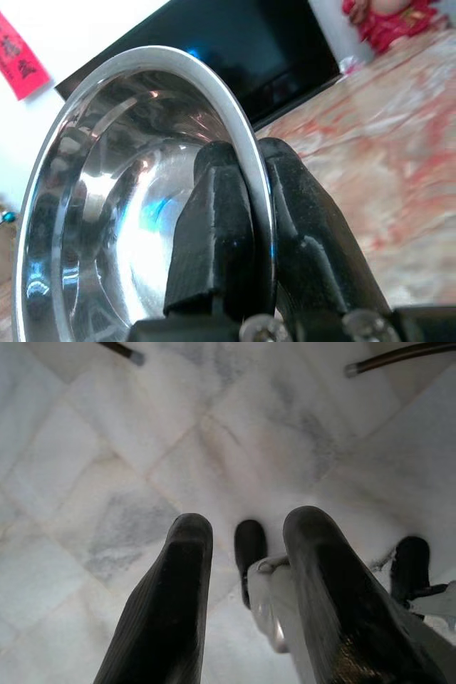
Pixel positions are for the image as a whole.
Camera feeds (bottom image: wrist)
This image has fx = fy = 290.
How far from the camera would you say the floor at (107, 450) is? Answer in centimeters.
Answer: The floor at (107, 450) sits about 66.8 cm away.
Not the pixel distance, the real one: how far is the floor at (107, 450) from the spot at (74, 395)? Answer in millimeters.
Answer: ~146 mm
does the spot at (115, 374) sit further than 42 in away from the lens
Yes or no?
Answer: No.
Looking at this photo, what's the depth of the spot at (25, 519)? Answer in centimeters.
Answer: It's roughly 69.3 cm from the lens.
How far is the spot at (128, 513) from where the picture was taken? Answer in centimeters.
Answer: It's about 67.0 cm away.
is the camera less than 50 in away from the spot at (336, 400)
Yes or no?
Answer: Yes.
